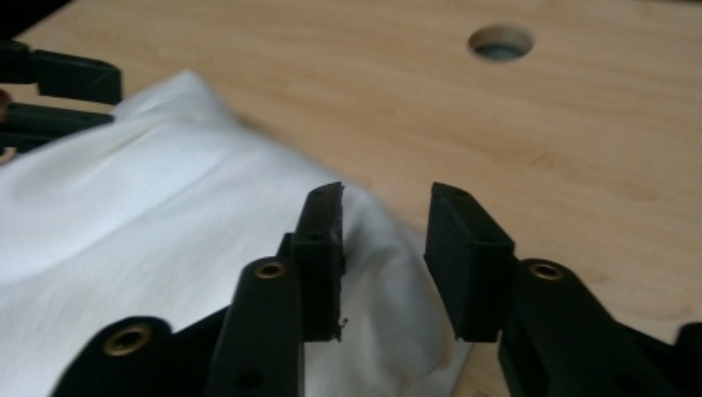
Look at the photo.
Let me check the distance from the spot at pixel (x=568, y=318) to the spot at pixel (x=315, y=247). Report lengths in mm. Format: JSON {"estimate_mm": 48}
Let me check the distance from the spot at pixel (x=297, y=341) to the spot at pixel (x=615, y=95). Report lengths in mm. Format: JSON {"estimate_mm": 274}
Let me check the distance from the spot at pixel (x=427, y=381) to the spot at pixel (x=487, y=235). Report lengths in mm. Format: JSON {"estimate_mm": 109}
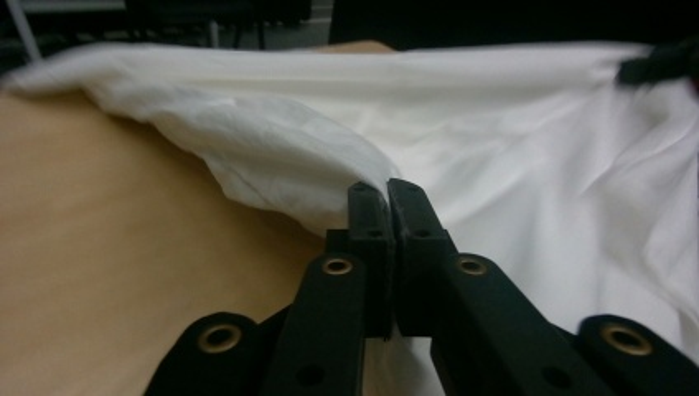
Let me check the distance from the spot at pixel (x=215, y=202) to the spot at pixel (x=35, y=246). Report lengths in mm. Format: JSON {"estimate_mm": 122}
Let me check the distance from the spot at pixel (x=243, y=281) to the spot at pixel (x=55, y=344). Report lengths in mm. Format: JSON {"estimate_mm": 108}
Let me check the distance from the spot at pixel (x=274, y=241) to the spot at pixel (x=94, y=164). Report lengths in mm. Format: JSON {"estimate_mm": 179}
